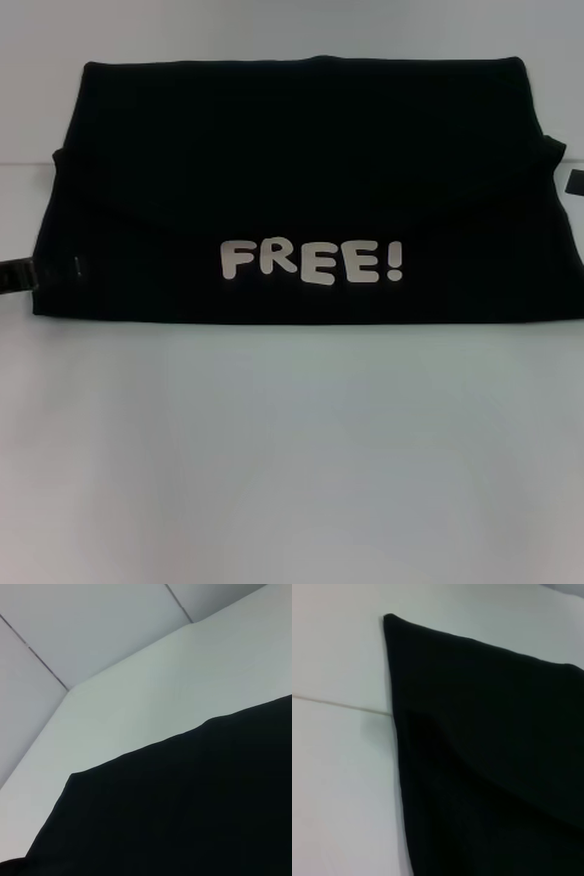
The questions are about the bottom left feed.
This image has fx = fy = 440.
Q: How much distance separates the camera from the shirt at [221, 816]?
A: ~443 millimetres
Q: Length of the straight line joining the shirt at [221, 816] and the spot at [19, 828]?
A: ~422 millimetres
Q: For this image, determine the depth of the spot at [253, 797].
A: ~435 millimetres
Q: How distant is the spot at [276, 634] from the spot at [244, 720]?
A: ~199 millimetres
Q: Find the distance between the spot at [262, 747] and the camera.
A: ~484 millimetres
